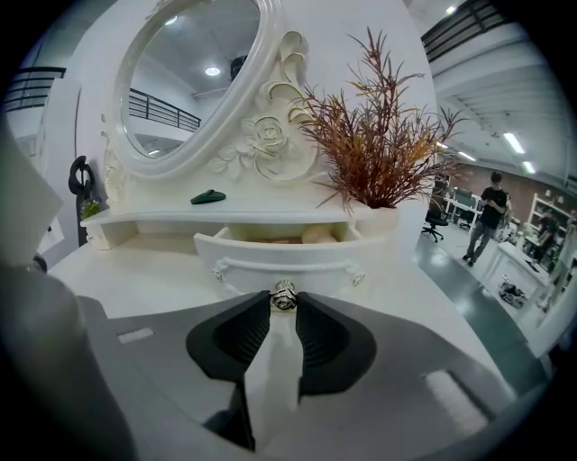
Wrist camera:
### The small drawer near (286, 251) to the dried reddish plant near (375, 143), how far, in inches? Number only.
6.7

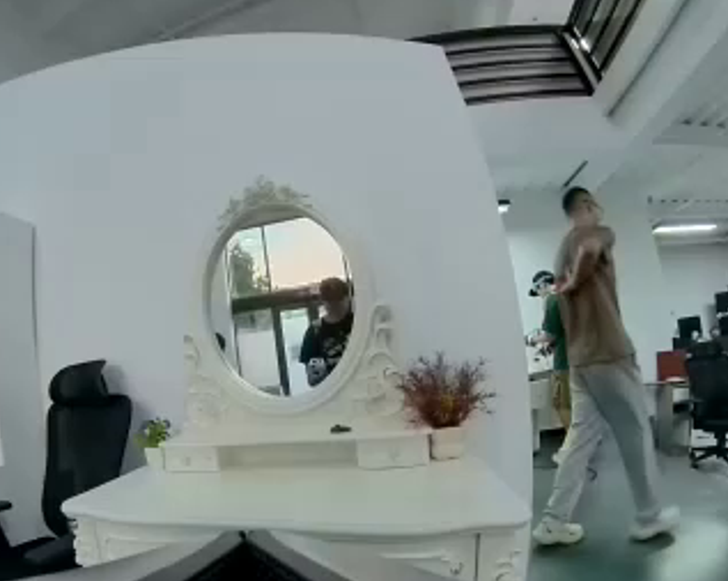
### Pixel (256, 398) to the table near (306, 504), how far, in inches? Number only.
16.4

